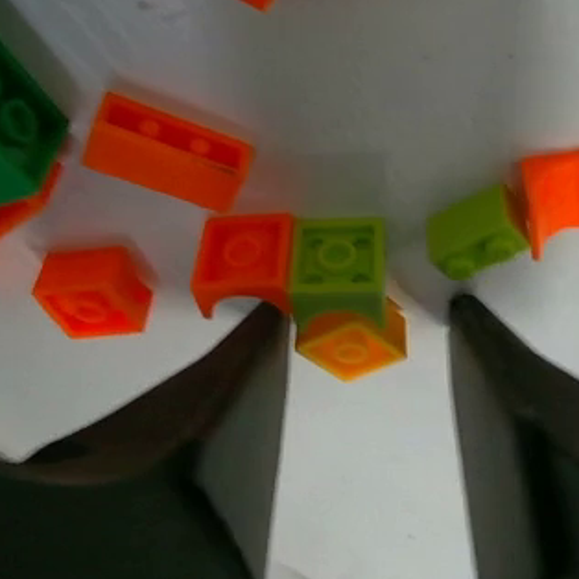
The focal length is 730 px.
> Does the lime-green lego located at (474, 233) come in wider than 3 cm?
No.
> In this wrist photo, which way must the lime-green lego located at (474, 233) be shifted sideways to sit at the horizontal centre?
Left.
